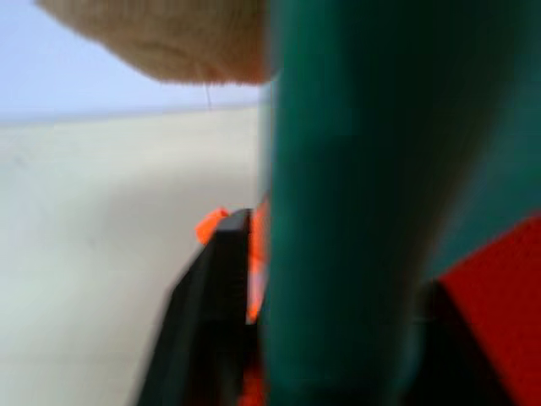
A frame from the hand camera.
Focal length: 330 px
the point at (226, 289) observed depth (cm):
7.2
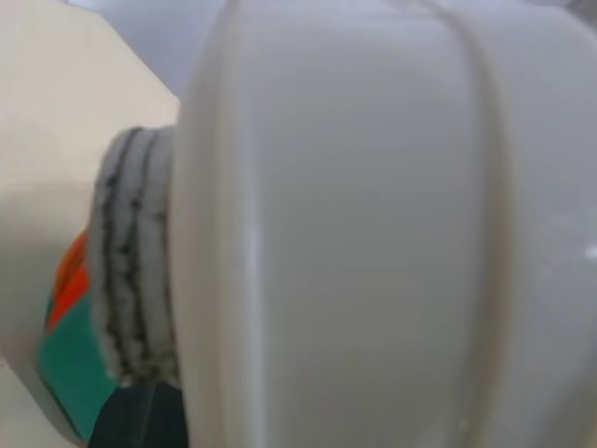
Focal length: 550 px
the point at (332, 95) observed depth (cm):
7.1
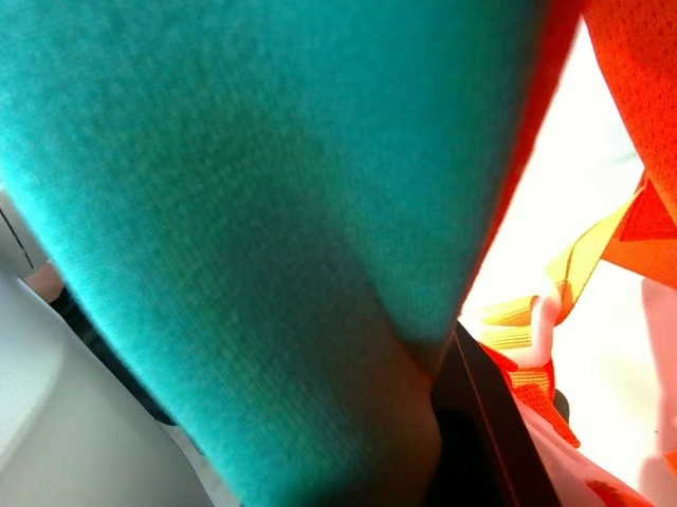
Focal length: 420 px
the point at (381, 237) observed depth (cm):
6.0
